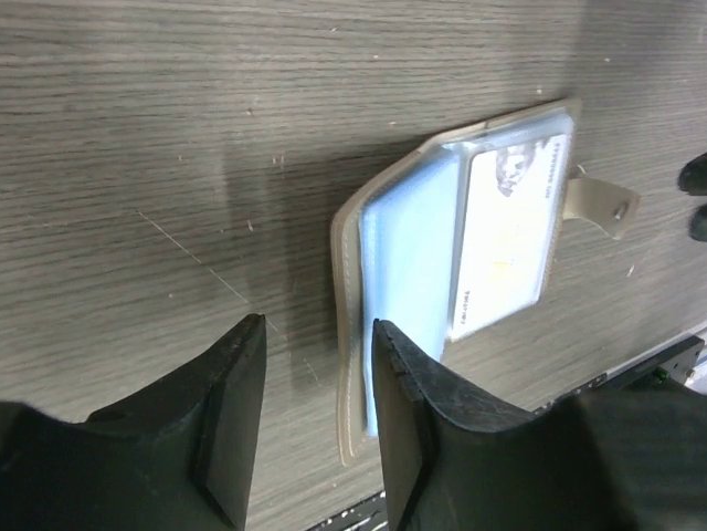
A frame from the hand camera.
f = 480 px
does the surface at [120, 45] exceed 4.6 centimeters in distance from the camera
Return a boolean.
True

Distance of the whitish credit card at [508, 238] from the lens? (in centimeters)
Around 21.5 centimeters.

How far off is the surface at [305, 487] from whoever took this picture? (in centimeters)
Depth: 23.0 centimeters.

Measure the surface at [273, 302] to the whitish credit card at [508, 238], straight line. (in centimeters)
Somewhere around 11.0 centimeters.

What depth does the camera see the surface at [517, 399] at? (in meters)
0.320 meters, roughly.

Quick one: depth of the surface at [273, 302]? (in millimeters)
Roughly 171 millimeters from the viewpoint.

